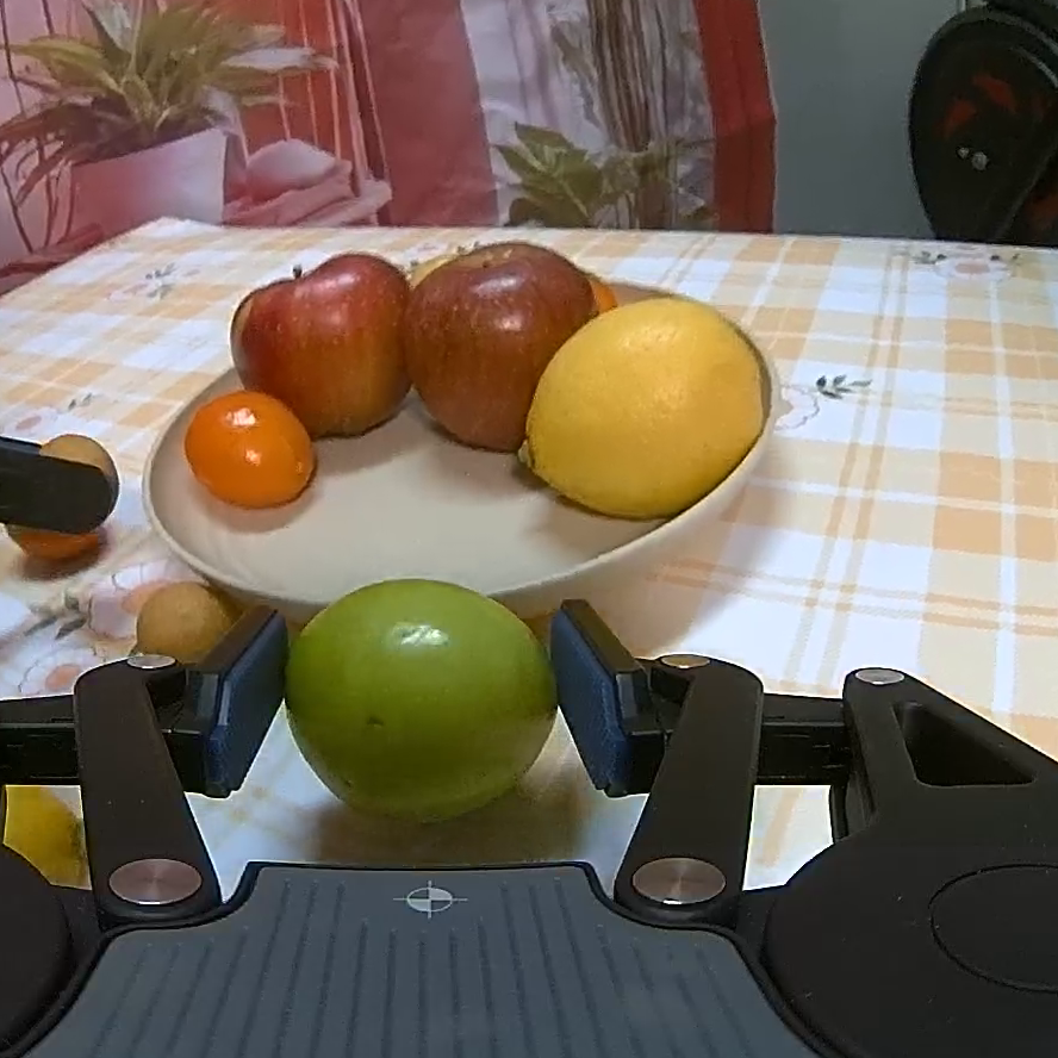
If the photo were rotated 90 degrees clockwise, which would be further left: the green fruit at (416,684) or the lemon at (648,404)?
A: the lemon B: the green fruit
B

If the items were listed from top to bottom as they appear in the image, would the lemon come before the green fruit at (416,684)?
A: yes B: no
A

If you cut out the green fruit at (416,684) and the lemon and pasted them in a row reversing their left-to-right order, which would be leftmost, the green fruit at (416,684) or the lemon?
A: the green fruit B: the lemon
B

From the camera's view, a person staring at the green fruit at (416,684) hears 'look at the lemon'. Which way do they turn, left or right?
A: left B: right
B

